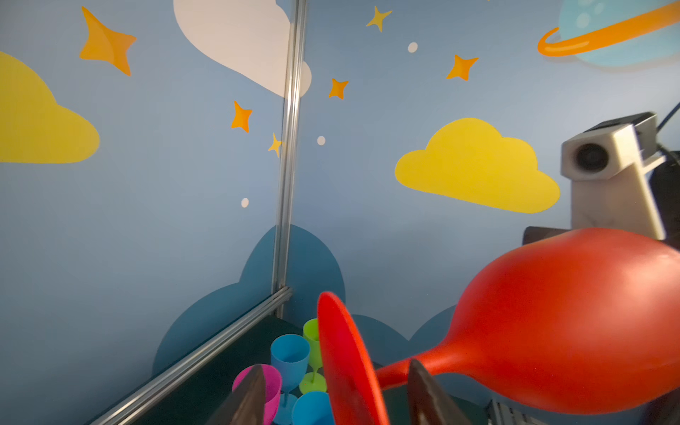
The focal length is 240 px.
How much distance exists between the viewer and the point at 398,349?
763 millimetres

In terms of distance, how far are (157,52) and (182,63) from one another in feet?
0.135

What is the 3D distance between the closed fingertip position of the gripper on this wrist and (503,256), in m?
0.113

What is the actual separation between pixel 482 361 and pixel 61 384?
57.8 cm

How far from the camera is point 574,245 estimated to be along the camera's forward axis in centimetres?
11.7

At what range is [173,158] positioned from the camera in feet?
1.451

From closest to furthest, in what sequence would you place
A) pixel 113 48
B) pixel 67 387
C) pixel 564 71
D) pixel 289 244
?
pixel 113 48 < pixel 67 387 < pixel 564 71 < pixel 289 244

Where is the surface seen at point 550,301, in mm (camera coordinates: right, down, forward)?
(95, 26, 105)

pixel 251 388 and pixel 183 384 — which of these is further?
pixel 183 384

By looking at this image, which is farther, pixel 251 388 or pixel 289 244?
pixel 289 244

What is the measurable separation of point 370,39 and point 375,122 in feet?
0.593

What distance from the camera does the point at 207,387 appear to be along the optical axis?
58.4cm

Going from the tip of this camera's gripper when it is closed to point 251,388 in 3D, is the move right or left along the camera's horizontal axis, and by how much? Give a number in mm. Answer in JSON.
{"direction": "left", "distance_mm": 27}

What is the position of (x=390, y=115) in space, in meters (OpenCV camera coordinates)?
(0.144, -0.291, 0.616)

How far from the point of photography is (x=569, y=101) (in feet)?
1.600

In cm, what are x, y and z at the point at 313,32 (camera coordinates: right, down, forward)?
(-5.9, -51.0, 64.0)

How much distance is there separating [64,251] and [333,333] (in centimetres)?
44.5

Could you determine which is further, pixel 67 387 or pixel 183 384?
pixel 183 384

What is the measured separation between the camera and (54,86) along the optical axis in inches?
11.55

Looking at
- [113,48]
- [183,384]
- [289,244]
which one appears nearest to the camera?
[113,48]

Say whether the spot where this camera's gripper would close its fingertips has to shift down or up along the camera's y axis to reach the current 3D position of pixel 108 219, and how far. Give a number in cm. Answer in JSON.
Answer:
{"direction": "up", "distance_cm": 7.7}

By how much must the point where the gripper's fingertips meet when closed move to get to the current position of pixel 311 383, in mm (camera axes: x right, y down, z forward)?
(-60, 308, 535)

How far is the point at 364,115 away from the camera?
64.1cm

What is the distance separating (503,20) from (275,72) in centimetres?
52.3

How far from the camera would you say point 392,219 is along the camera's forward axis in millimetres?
677

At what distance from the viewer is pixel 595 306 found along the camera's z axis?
9.6 cm

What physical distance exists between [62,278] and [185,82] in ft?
1.132
